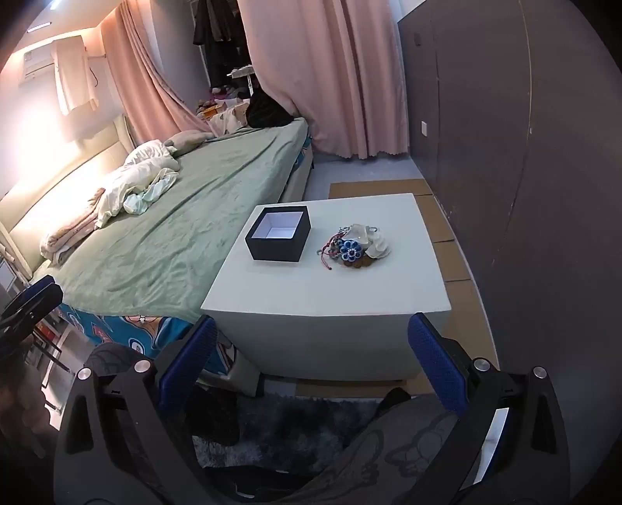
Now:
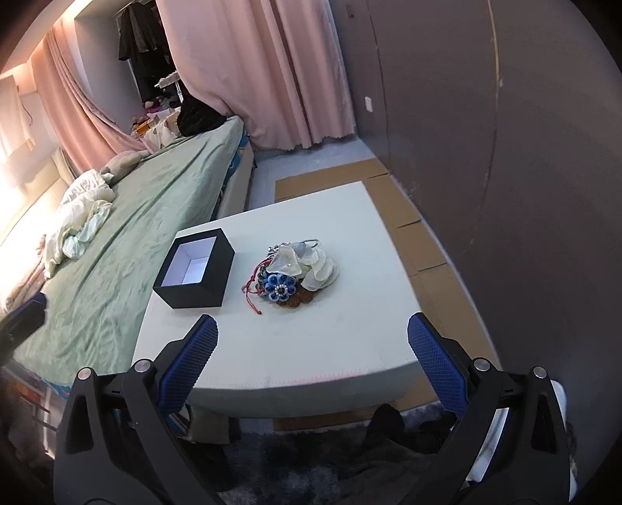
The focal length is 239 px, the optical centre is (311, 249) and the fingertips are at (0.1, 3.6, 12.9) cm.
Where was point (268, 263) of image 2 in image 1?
[342, 235]
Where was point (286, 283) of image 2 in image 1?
[356, 248]
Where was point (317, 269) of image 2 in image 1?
[378, 244]
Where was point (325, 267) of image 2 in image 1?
[383, 244]
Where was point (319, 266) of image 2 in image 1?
[379, 242]
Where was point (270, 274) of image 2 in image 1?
[345, 241]
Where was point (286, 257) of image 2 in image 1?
[356, 232]
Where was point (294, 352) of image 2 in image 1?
[354, 296]
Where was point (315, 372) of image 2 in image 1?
[368, 309]
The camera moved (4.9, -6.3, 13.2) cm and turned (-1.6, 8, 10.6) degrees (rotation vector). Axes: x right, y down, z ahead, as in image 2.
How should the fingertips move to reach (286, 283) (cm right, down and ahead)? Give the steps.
In image 1: (356, 248)
Lens distortion: small
Corrected for the turn = (356, 248) rotated by (1.6, -8, -10.6) degrees = (321, 236)
Disparity in y = 236 - 283 = -47 px
Pixels from centre = 236 - 249 = -13 px
Depth = (focal length · move down - pixels from centre · move ahead) / disparity = (239 · (-6.3) - (-13) · 13.2) / (-47) = (-1505.7 - (-171.6)) / (-47) = -1334.1 / (-47) = 28.4 cm
Right of the camera = (x - centre x) · depth / focal length = (286 - 311) · 28.4 / 239 = -3.0 cm
Down from the camera = (y - centre y) · depth / focal length = (283 - 249) · 28.4 / 239 = 4.0 cm
Offset = (right, down, depth) - fingertips = (-3.0, 4.0, 28.4) - (0.1, 3.6, 12.9) = (-3.1, 0.4, 15.5) cm
Between the fingers? no
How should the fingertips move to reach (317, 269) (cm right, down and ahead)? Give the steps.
In image 1: (378, 244)
Lens distortion: small
Corrected for the turn = (378, 244) rotated by (1.6, -8, -10.6) degrees = (341, 229)
Disparity in y = 229 - 269 = -40 px
Pixels from centre = 229 - 249 = -20 px
Depth = (focal length · move down - pixels from centre · move ahead) / disparity = (239 · (-6.3) - (-20) · 13.2) / (-40) = (-1505.7 - (-264)) / (-40) = -1241.7 / (-40) = 31.0 cm
Right of the camera = (x - centre x) · depth / focal length = (317 - 311) · 31.0 / 239 = 0.8 cm
Down from the camera = (y - centre y) · depth / focal length = (269 - 249) · 31.0 / 239 = 2.6 cm
Offset = (right, down, depth) - fingertips = (0.8, 2.6, 31.0) - (0.1, 3.6, 12.9) = (0.7, -1.0, 18.1) cm
Between the fingers? no
